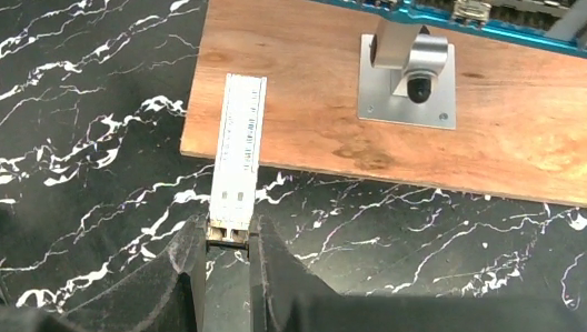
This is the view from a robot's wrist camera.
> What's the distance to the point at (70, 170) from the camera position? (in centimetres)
~46.3 centimetres
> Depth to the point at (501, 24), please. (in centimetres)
~21.4 centimetres
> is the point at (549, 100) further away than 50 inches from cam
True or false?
False
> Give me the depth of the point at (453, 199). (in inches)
~19.2 inches
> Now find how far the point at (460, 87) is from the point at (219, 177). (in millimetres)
~431 millimetres
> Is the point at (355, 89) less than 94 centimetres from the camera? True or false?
True
